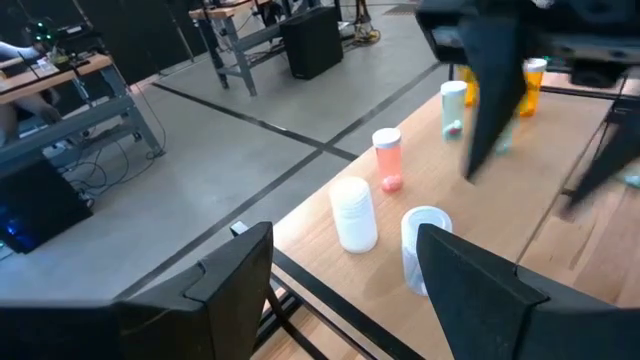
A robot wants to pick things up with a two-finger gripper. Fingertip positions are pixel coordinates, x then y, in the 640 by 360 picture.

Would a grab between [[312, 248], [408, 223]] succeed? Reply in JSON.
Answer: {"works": false, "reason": "slips"}

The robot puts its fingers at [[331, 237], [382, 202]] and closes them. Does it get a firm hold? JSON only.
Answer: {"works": true}

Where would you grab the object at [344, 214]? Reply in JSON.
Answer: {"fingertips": [[309, 228], [400, 205]]}

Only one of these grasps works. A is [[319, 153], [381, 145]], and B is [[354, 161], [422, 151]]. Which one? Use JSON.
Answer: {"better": "B", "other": "misses"}

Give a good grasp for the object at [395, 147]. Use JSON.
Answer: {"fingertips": [[366, 169], [411, 154]]}

